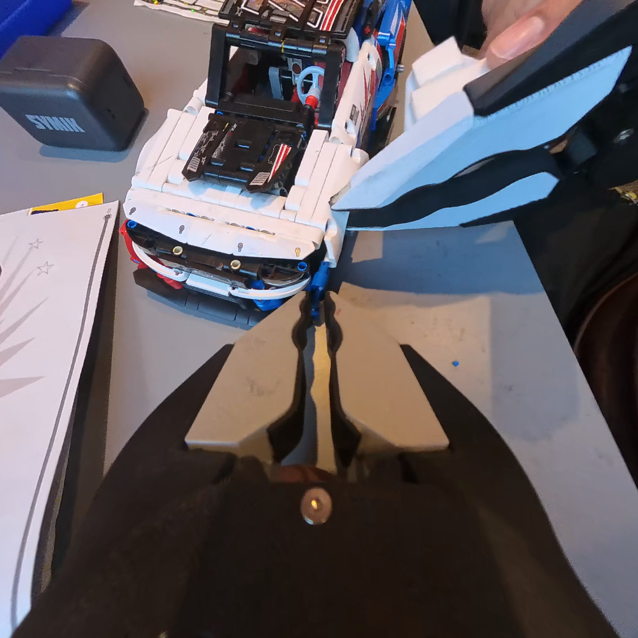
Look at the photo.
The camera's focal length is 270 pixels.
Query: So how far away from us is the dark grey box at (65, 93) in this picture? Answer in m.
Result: 0.178 m
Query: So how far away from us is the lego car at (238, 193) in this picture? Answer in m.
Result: 0.136 m
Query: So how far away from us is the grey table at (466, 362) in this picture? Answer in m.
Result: 0.156 m
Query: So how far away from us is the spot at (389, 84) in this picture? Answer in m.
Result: 0.191 m
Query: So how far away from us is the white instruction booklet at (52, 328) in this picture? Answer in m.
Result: 0.156 m
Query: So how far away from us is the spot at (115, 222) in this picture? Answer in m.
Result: 0.197 m
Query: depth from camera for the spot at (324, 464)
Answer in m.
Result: 0.140 m
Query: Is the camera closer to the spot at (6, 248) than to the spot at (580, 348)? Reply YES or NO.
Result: YES
